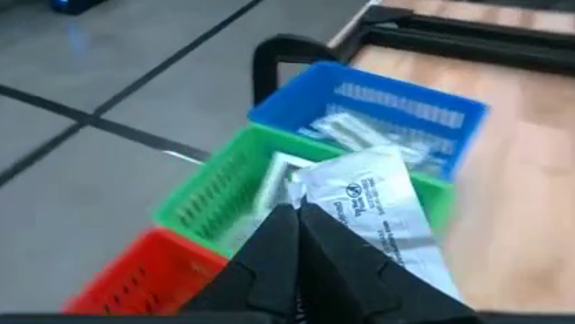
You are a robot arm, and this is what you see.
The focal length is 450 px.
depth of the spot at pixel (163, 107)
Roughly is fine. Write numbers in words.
two hundred twelve centimetres
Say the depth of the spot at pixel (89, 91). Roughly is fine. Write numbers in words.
two hundred twenty-seven centimetres
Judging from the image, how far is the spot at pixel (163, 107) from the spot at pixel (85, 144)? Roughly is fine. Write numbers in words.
forty-one centimetres
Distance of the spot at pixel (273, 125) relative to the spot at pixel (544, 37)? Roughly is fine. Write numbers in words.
thirty-six centimetres
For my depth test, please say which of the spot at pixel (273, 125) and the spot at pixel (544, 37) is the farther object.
the spot at pixel (544, 37)
